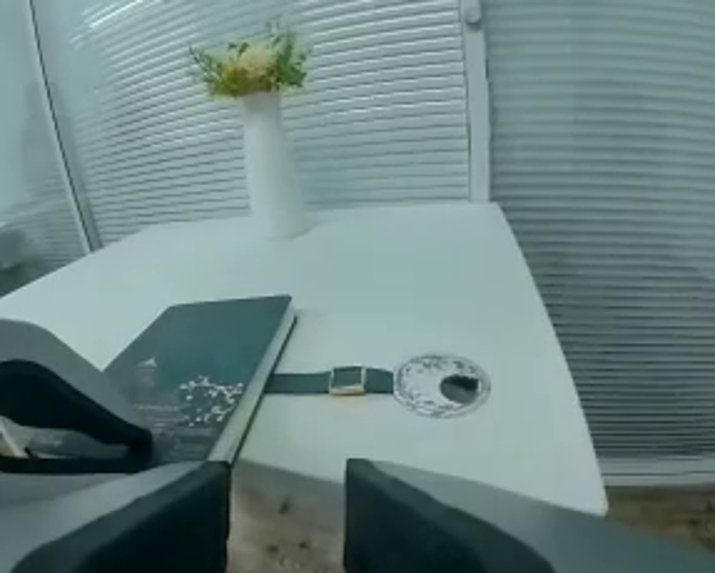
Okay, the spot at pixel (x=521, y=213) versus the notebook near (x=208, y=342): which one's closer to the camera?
The notebook near (x=208, y=342)

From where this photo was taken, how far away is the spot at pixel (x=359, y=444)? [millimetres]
210 mm

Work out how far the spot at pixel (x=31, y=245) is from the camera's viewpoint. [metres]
1.046 m

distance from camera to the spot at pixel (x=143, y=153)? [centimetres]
78.3 cm

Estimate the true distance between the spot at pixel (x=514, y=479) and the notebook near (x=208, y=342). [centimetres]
23.5 cm

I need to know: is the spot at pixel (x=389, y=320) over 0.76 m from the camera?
No

